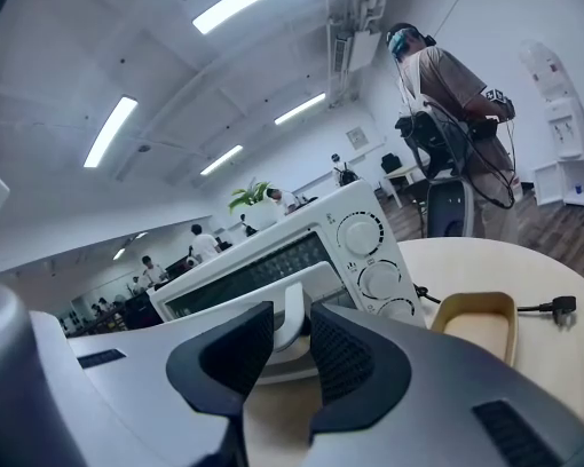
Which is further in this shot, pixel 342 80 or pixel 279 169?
pixel 279 169

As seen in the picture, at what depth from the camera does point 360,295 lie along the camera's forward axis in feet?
0.673

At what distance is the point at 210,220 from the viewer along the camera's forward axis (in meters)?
5.080

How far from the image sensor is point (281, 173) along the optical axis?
4.430m

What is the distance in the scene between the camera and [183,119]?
242.4 cm

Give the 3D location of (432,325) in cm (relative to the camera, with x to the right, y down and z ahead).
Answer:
(19.6, 13.5, 19.2)

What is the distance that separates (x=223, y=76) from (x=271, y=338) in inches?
125.81

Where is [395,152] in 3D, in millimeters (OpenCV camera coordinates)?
(2588, -1974, 3634)

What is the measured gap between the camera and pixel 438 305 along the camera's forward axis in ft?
0.820

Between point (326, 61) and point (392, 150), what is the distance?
2632 mm

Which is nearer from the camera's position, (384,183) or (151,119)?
(151,119)

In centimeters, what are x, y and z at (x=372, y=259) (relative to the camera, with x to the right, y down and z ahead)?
(9.3, 3.1, 19.0)

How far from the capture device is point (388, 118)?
308.9 centimetres

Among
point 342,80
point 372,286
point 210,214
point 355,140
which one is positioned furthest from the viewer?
point 210,214

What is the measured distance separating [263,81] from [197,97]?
4.083 feet

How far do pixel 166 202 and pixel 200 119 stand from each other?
2.164 metres

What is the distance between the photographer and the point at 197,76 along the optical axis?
1694 millimetres

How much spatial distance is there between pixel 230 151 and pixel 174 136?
1.193 meters

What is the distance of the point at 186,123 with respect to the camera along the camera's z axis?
2.530 meters

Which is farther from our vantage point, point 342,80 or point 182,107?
point 342,80

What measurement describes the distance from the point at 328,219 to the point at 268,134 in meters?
4.791

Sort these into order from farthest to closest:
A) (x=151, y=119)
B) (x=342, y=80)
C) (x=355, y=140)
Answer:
(x=355, y=140)
(x=342, y=80)
(x=151, y=119)

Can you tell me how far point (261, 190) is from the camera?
275 millimetres
